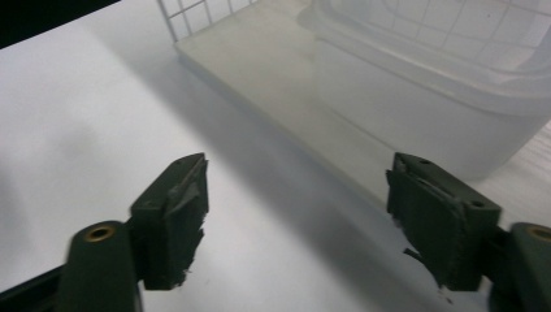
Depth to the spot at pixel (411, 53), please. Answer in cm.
Somewhere near 11.8 centimetres.
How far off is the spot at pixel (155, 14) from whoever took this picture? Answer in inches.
Approximately 13.1 inches.
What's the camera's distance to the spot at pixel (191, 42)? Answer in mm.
Somewhere near 261 millimetres.
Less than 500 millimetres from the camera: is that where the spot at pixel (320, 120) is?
yes
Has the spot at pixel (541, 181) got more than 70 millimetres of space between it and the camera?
yes
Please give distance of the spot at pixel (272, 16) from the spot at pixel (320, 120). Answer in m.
My estimate is 0.147 metres.
